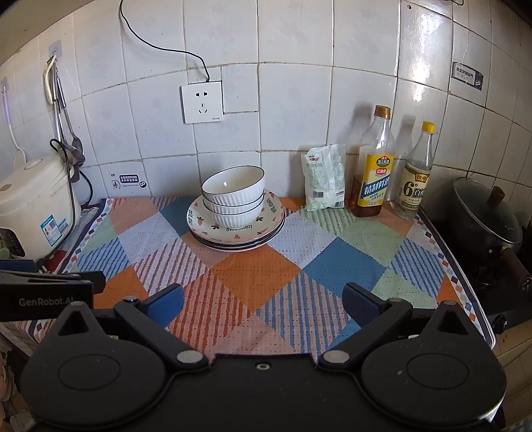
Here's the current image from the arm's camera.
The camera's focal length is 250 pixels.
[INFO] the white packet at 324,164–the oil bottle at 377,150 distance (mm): 127
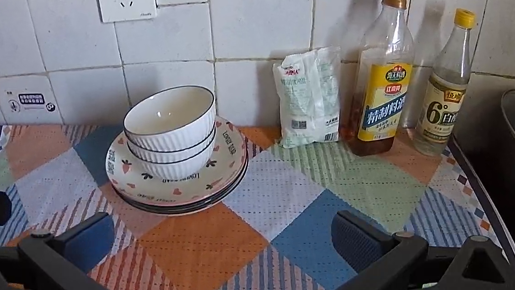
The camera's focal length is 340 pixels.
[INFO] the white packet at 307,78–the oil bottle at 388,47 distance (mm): 133
